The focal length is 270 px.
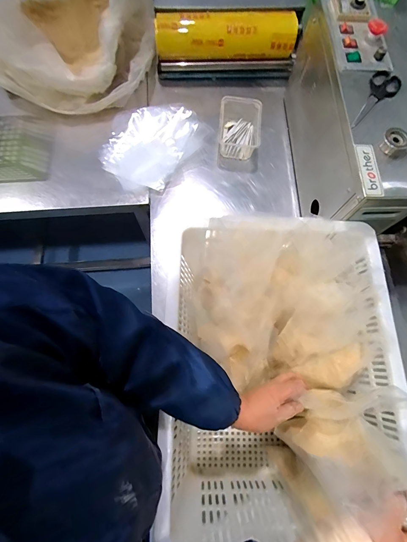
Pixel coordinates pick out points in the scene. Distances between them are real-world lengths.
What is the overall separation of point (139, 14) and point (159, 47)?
0.454 ft

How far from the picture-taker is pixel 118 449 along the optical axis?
0.239m

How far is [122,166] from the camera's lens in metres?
0.739

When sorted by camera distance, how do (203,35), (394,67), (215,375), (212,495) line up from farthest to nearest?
(203,35), (394,67), (212,495), (215,375)

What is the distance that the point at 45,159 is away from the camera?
0.746 meters

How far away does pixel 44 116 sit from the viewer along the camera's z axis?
0.768 meters

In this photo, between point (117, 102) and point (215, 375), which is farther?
point (117, 102)

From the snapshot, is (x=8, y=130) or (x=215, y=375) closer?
(x=215, y=375)

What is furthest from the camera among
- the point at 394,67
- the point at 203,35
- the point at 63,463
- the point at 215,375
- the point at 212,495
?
the point at 203,35

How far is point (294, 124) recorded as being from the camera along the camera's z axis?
787 millimetres

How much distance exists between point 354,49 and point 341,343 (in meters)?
0.587

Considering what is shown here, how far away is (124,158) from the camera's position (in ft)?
2.432

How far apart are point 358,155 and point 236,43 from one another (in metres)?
0.564

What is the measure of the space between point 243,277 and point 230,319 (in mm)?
84

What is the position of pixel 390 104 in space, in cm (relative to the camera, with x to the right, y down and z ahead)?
(35.6, -31.7, 51.3)

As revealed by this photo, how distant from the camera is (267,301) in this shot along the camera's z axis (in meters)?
0.498

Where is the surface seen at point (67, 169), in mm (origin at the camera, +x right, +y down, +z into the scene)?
(-378, -282, 745)

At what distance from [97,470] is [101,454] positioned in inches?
0.43

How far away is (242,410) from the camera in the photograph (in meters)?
0.389

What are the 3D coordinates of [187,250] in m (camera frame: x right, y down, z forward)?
(-0.032, -0.042, 0.534)

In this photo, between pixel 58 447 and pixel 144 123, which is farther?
pixel 144 123

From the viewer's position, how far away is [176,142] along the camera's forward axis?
2.512 ft

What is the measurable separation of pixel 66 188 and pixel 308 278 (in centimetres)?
68.2
